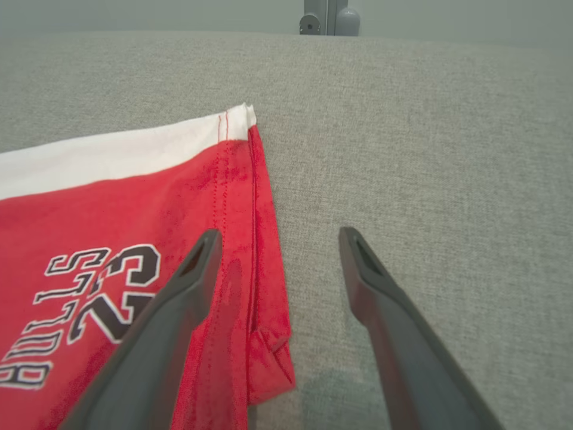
1. Which one is deeper in the image, the spot at [549, 98] or the spot at [221, 405]?
The spot at [549, 98].
2. Give me the depth of the spot at [269, 206]. [cm] Round it. Say it as you would aloud.
Fourteen centimetres.
3. Judge whether the spot at [411, 331] lies more than 10 centimetres away from the camera. True or false?
False.
4. So how far away from us is the spot at [190, 54] in this picture in cm? Round it. Say it as you would aloud.
Twenty-four centimetres.
